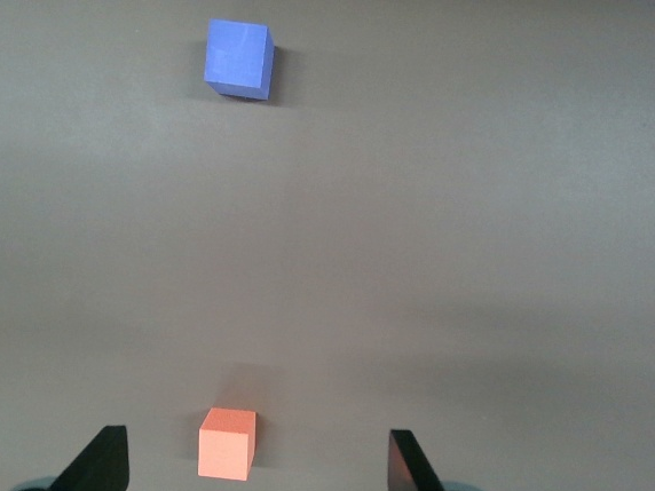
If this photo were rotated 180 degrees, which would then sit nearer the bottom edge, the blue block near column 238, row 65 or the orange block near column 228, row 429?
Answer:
The blue block
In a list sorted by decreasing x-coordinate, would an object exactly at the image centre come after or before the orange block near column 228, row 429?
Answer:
Before
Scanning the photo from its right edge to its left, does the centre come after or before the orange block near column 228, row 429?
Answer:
Before
